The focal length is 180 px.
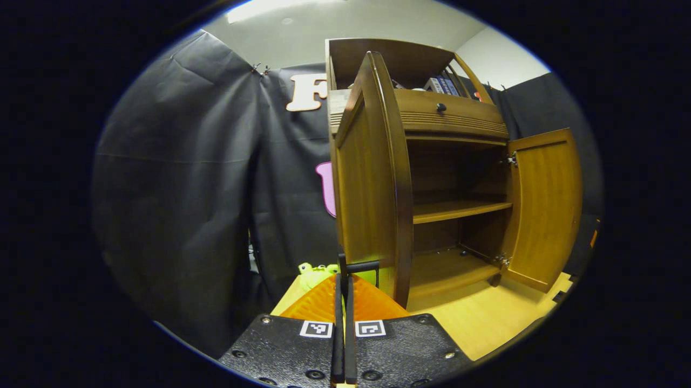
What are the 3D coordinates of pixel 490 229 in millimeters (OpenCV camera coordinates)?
(542, 140, 467)

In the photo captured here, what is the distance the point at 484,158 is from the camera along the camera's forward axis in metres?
0.47

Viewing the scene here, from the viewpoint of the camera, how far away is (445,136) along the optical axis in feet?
1.14

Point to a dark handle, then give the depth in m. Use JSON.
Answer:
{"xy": [360, 266], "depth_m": 0.131}

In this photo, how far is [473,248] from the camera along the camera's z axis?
22.75 inches

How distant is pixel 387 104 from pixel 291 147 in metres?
0.72

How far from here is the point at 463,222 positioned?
2.225 ft

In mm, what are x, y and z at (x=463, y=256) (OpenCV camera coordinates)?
(515, 299, 581)

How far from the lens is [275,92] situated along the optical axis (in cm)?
72.8

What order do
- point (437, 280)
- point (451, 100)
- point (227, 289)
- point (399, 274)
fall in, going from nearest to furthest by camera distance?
point (399, 274) < point (451, 100) < point (227, 289) < point (437, 280)

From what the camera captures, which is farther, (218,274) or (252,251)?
(252,251)

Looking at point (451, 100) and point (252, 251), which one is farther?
point (252, 251)

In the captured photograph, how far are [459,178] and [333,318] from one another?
0.83 meters

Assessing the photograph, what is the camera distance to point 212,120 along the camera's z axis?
40.9 centimetres

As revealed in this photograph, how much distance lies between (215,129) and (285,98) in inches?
18.08

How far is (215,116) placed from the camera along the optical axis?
421 millimetres

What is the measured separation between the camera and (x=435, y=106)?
341 mm

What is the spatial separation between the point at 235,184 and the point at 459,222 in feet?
3.18
